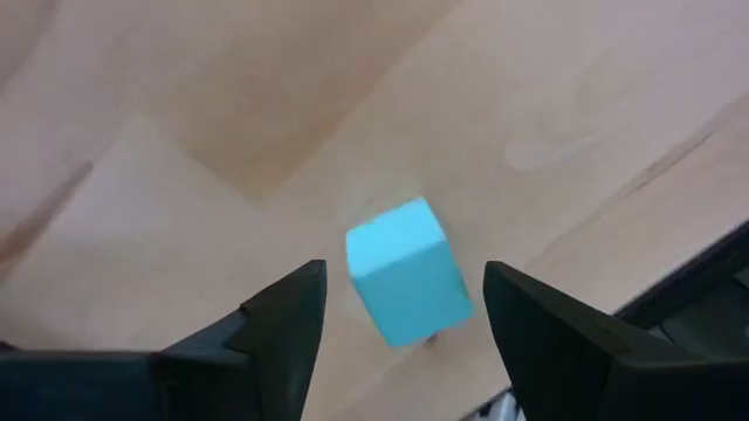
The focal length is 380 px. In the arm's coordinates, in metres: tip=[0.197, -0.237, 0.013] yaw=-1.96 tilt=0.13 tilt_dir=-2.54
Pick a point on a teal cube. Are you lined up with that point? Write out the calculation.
Teal cube: pixel (410, 287)
Spot straight below the gripper: (411, 277)
Gap right in the image ≈ 0.000 m
Gap up in the image ≈ -0.002 m
Image right, in the arm's axes = (cos(yaw), sin(yaw)) = (cos(-1.96), sin(-1.96)) = (-0.379, -0.925)
Image up, in the arm's axes = (-sin(yaw), cos(yaw)) = (0.925, -0.379)
Move = gap right × image right + gap up × image up = 0.000 × (-0.379, -0.925) + (-0.002) × (0.925, -0.379) = (-0.002, 0.001) m
New position = tip + move = (0.197, -0.237) + (-0.002, 0.001) = (0.195, -0.236) m
Length of the move = √((-0.002)² + 0.001²) = 0.002 m
Lined up (within 0.02 m)? 0.002 < 0.02, so yes
